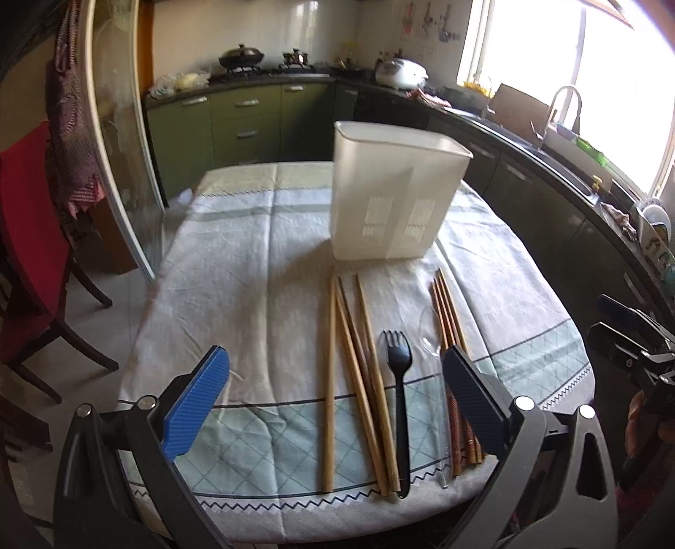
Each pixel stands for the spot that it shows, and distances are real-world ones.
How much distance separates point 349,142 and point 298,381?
0.711 ft

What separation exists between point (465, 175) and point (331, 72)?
4.552 feet

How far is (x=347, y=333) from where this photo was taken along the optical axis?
9.98 inches

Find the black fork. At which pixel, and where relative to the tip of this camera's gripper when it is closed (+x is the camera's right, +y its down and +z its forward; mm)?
(399, 397), offset (58, 73, 80)

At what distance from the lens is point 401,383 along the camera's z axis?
0.719 feet

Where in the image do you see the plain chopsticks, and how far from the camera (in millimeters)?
(359, 380), 220 millimeters

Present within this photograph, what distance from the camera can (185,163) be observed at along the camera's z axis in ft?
4.533

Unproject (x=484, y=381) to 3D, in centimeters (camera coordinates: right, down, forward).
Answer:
(5.5, 3.8, 7.9)

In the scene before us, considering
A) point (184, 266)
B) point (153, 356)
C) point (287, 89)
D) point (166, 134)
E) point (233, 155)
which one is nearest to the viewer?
point (153, 356)

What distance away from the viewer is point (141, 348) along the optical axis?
21.2 centimetres

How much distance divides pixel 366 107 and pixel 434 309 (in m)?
1.462

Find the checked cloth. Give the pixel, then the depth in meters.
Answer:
(253,296), 0.277 meters

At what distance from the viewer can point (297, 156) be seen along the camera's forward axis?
1.780m

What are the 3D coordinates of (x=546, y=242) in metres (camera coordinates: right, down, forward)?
(0.764, -0.126, 0.702)

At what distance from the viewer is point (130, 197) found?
766 millimetres

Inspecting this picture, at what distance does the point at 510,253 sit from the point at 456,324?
0.737ft

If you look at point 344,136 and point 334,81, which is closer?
point 344,136

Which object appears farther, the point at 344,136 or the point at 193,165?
the point at 193,165

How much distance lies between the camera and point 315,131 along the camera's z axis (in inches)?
66.60

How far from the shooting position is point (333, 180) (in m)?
0.274

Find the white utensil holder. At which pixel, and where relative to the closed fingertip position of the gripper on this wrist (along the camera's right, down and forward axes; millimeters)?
(392, 194), offset (60, -119, 124)
